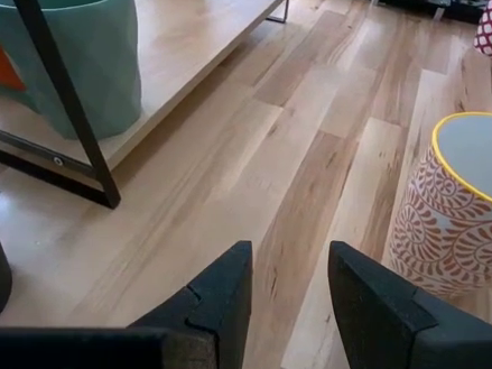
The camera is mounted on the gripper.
Q1. Hauling the teal mug located at (70, 46) over to the orange-leaf mug located at (484, 203), which side of the teal mug located at (70, 46) is the leading side, left or right?
A1. Right.

Q2. If the robot shifts sideways to the camera's right, does it go toward or away from the teal mug located at (70, 46)?
A2. Away from.

Q3. Suppose the orange-leaf mug located at (484, 203) gets bumped leftward in the photo. Does that move it toward the centre?
A3. Yes.

